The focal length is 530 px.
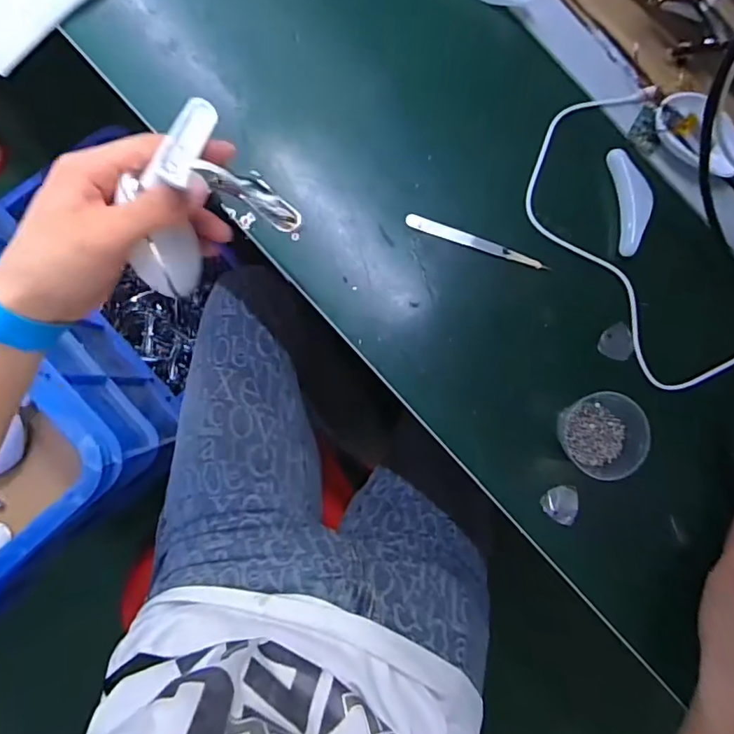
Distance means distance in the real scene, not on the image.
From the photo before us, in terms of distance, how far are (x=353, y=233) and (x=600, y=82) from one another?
25.5 centimetres

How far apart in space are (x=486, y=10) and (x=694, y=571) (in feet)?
1.666

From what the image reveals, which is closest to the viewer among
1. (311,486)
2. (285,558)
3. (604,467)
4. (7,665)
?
(604,467)

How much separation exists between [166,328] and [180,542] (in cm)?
53.3

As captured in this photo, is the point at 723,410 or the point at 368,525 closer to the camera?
the point at 723,410

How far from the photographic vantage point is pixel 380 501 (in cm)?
64.8

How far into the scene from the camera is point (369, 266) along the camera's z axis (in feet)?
1.435

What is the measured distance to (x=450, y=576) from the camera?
22.63 inches

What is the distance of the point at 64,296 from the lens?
0.981 feet

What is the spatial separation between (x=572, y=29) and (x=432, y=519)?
1.694 ft

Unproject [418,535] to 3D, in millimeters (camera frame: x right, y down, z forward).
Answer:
(58, 186, 595)

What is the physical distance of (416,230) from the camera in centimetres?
43.8

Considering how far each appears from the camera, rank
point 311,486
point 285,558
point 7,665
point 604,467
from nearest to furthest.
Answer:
point 604,467
point 285,558
point 311,486
point 7,665

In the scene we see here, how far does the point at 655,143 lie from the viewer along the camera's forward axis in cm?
44.2

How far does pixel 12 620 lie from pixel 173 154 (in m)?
0.722

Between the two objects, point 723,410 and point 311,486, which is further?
point 311,486

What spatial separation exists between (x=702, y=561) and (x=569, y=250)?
11.00 inches

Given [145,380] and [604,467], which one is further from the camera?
[145,380]

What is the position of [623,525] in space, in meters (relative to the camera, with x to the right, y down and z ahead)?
(0.223, 0.137, 0.459)

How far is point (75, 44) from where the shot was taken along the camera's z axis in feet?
1.434

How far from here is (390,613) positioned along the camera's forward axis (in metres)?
0.509

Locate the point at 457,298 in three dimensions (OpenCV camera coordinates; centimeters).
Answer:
(7.7, -5.9, 44.4)

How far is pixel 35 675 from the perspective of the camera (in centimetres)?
74.0
